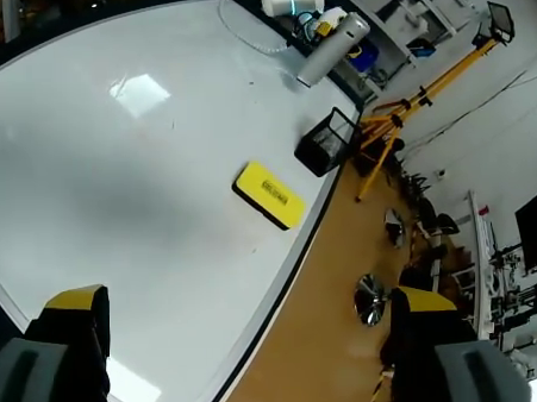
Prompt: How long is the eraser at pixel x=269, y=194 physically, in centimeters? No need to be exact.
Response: That's around 12 cm.

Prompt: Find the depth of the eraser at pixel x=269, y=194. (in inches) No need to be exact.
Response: About 14 in from the camera.

